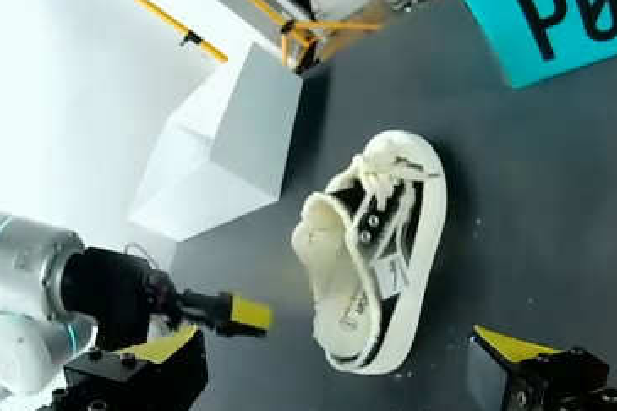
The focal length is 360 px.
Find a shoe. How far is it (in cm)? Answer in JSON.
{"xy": [367, 232], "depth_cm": 31.4}
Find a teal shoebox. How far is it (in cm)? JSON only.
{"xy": [567, 19], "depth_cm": 25.7}
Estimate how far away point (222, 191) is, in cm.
56.1
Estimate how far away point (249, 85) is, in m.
0.58
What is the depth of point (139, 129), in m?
1.60
